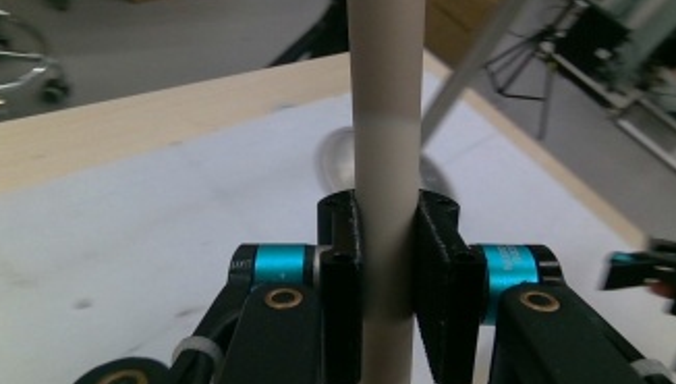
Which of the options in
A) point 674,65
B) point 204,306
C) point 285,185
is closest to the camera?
point 204,306

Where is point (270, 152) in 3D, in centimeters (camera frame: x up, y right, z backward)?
(3.4, -5.9, -39.4)

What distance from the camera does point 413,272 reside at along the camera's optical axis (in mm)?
97

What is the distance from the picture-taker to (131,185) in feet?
1.037

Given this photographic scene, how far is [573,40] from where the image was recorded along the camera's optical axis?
2740mm

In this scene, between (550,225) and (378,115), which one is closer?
(378,115)

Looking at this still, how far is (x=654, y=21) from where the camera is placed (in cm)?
280.1

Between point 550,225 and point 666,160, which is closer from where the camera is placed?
point 550,225

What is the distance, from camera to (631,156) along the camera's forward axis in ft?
8.049

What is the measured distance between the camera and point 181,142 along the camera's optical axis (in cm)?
36.1

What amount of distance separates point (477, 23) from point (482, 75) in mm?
301

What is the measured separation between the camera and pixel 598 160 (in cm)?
224.1

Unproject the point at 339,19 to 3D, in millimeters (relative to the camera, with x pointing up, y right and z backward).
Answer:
(509, 3, -1352)

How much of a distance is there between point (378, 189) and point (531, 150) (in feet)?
2.007

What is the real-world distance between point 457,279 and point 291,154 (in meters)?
0.337

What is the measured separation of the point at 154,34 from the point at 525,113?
171.2 cm

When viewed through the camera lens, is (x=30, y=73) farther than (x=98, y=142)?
Yes

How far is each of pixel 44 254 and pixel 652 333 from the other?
0.528 meters

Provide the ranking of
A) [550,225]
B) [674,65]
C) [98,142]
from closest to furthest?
[98,142]
[550,225]
[674,65]

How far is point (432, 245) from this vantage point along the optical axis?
0.085m

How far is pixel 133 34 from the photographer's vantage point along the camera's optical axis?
4.877 ft

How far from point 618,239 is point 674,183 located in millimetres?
2448

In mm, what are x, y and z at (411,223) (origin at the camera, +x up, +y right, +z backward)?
(-7, 16, -96)
